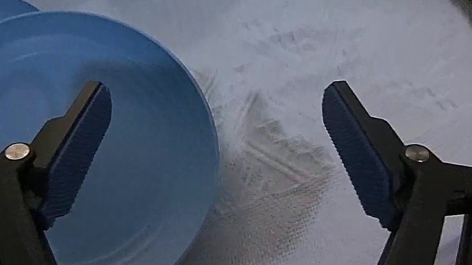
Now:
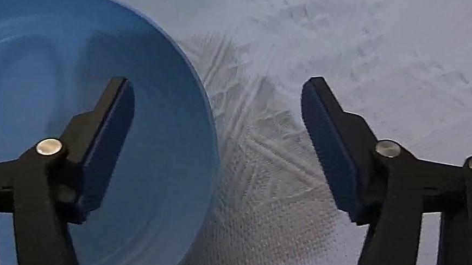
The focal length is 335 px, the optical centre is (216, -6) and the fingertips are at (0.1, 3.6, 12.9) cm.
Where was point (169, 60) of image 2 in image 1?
[176, 76]
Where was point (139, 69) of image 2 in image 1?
[149, 84]
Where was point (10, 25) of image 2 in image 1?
[29, 45]
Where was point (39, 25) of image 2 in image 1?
[57, 46]
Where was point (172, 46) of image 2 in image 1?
[179, 64]
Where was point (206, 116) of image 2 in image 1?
[208, 123]
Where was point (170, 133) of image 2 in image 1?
[177, 138]
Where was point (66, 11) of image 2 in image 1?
[80, 33]
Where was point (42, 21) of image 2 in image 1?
[59, 42]
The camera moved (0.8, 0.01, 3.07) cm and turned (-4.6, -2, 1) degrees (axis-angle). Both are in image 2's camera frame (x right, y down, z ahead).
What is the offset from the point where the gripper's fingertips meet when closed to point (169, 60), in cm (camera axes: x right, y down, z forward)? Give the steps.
Match in image 1: (176, 76)
Lens distortion: small
Corrected for the turn = (176, 76) rotated by (4.6, 2, -1) degrees = (190, 48)
Disparity in x = 190 − 169 = 21 px
Pixels from centre = 190 − 216 = -26 px
Depth = (focal length × move right − pixels from centre × move ahead) ÷ disparity = (335 × 0.8 − (-26) × 3.07) ÷ 21 = (268 − (-79.82)) ÷ 21 = 347.82 ÷ 21 = 16.6 cm
Right of the camera = (x − centre x) × depth ÷ focal length = (169 − 216) × 16.6 ÷ 335 = -2.3 cm
Down from the camera = (y − centre y) × depth ÷ focal length = (60 − (-6)) × 16.6 ÷ 335 = 3.3 cm
Offset = (right, down, depth) − fingertips = (-2.3, 3.3, 16.6) − (0.1, 3.6, 12.9) = (-2.4, -0.3, 3.7) cm
Between the fingers? no
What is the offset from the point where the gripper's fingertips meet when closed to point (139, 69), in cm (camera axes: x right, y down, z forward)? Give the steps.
Match in image 1: (149, 84)
Lens distortion: small
Corrected for the turn = (149, 84) rotated by (4.6, 2, -1) degrees = (163, 56)
Disparity in x = 163 − 139 = 24 px
Pixels from centre = 163 − 216 = -53 px
Depth = (focal length × move right − pixels from centre × move ahead) ÷ disparity = (335 × 0.8 − (-53) × 3.07) ÷ 24 = (268 − (-162.71)) ÷ 24 = 430.71 ÷ 24 = 17.9 cm
Right of the camera ≈ -4.3 cm
Down from the camera ≈ 4.2 cm
Offset = (right, down, depth) − fingertips = (-4.3, 4.2, 17.9) − (0.1, 3.6, 12.9) = (-4.4, 0.6, 5.0) cm
Between the fingers? no
